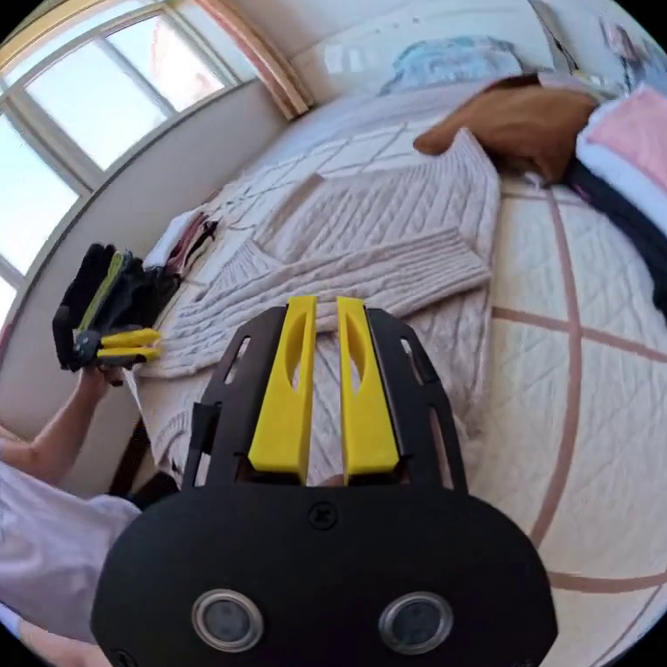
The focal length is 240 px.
### What distance separates the spot at 320,404 from the spot at 514,263 (inches)?
It comes to 10.3 inches.

### At what distance from the camera does the spot at 383,216 appear (inches)?
The depth is 14.1 inches.

### Which is at a greater distance from the camera, the spot at 142,386 or the spot at 208,365?
The spot at 142,386 is farther.

